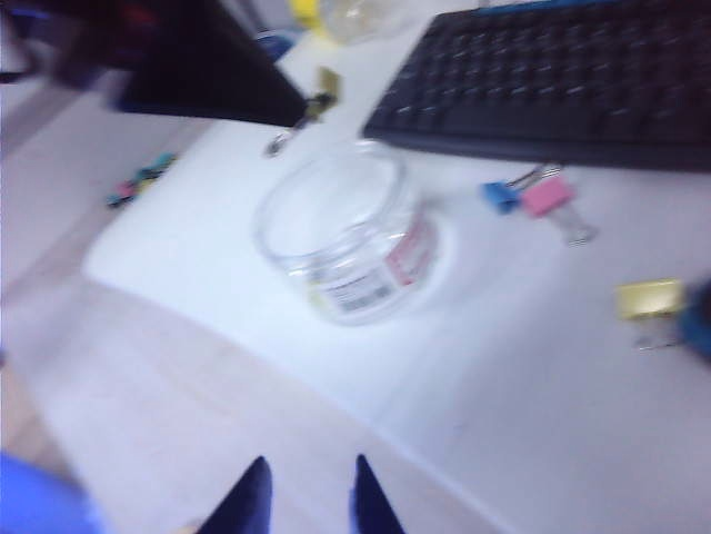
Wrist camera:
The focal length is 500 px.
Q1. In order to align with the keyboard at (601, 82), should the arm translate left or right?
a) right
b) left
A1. a

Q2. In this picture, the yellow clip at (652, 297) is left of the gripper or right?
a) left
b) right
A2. b

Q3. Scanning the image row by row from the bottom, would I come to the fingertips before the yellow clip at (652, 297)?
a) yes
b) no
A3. a

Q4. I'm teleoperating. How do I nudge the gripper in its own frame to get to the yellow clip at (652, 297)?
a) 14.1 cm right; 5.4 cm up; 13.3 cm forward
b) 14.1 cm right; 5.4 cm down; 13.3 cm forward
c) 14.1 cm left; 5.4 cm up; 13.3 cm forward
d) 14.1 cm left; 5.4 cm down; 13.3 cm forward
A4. b

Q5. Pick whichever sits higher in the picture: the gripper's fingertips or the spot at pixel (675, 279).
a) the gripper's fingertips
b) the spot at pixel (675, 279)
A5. b

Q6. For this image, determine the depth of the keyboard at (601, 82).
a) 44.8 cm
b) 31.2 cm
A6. b

